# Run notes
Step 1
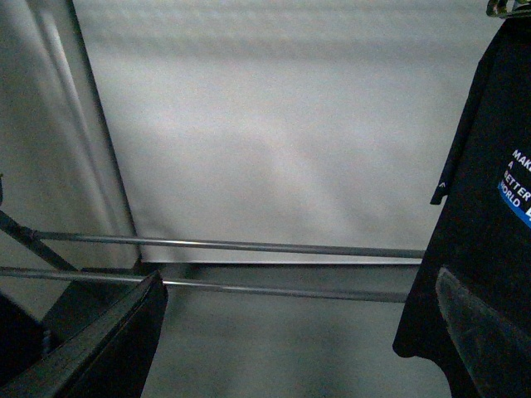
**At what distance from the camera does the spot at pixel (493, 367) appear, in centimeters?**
7.8

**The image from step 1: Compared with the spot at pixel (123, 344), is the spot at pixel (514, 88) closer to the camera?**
no

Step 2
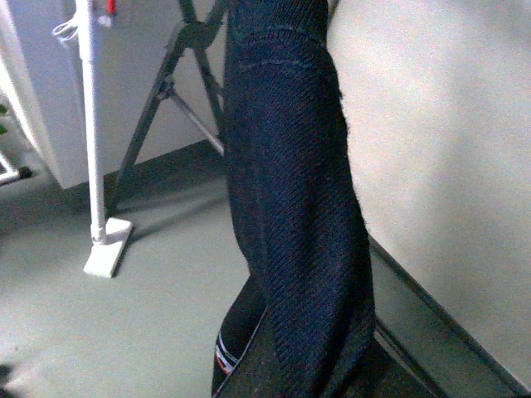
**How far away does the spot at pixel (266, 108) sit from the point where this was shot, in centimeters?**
6.8

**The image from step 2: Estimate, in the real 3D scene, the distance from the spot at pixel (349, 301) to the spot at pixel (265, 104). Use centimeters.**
4.2

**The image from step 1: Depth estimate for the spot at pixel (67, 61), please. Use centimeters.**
108.3

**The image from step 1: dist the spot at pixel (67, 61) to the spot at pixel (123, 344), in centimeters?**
128.6

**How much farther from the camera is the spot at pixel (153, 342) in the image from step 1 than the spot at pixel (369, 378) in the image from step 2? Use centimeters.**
3.6

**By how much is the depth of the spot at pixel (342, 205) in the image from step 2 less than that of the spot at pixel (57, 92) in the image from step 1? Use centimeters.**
108.6

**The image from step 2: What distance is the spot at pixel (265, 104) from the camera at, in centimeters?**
6.8

